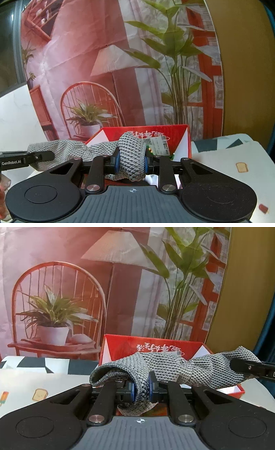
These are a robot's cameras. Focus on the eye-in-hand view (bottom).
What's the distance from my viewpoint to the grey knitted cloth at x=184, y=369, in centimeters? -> It's 16.6 cm away.
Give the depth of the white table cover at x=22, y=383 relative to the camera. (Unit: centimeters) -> Close to 32.6 cm.
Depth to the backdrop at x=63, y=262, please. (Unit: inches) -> Looks like 17.1 in.
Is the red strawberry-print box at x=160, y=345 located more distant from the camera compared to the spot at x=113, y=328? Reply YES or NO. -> NO
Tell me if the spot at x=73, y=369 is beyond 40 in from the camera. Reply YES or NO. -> NO
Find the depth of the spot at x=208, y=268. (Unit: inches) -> Around 21.9 in.
